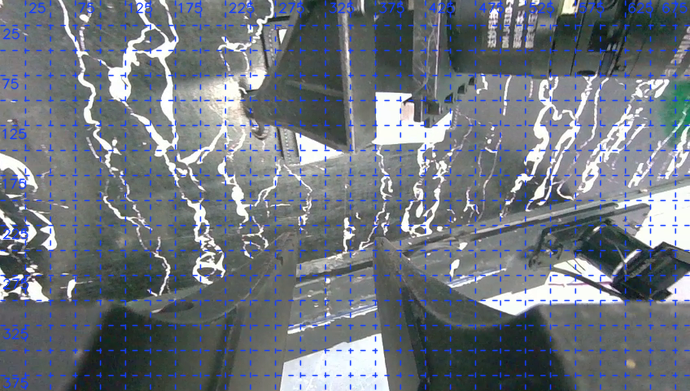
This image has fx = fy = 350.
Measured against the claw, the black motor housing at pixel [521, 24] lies right.
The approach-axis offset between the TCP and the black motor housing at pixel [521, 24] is 1.8 inches.
